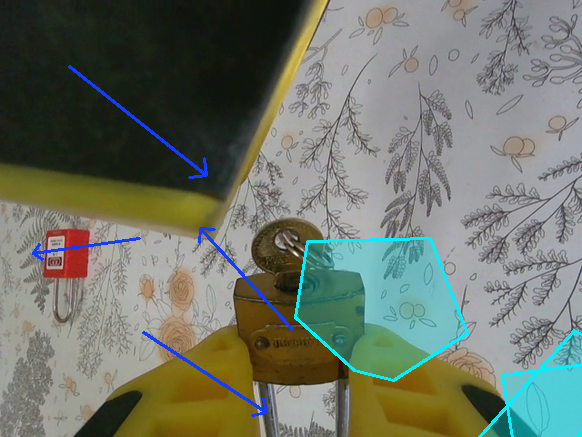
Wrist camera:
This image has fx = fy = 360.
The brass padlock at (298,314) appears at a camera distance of 0.077m.
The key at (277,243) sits 0.081m from the camera.
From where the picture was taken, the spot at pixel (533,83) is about 0.175m away.
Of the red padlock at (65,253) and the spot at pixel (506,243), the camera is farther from the red padlock at (65,253).
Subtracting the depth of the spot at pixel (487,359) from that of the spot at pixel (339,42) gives 0.057m.
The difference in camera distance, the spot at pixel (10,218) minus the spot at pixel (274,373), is 0.333m.
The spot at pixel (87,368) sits 0.320m from the camera.
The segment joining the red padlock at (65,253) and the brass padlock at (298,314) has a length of 0.322m.
